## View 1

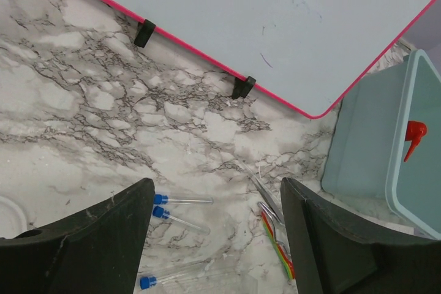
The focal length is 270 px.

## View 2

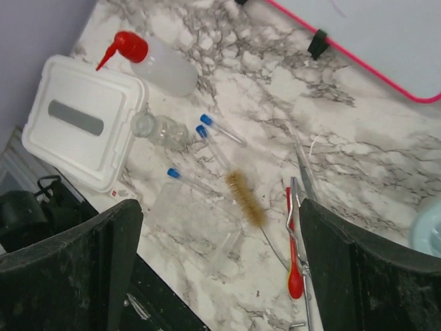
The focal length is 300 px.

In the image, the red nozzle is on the left.
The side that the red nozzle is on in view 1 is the right.
